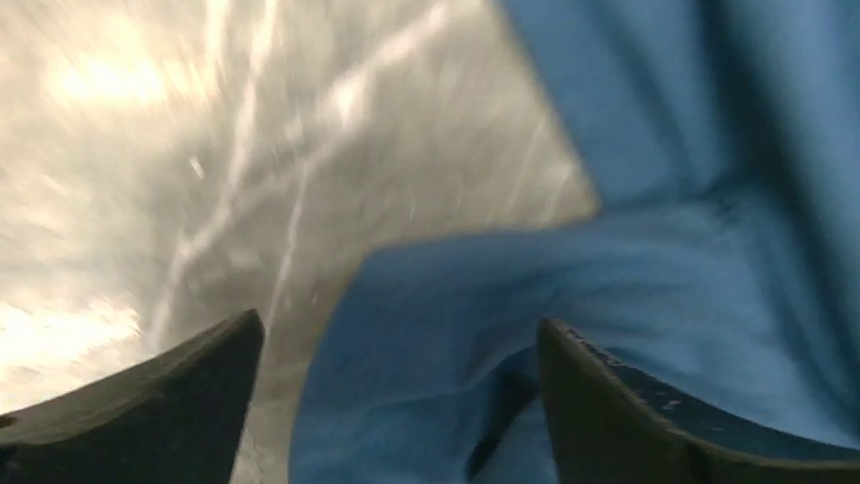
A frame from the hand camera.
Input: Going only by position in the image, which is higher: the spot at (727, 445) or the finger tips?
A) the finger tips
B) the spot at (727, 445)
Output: A
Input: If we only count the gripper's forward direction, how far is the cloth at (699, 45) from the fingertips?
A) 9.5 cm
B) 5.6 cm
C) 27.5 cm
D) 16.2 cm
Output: A
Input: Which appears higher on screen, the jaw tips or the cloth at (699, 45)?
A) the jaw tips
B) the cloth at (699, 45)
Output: B
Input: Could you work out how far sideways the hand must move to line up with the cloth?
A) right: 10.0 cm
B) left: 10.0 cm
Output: A
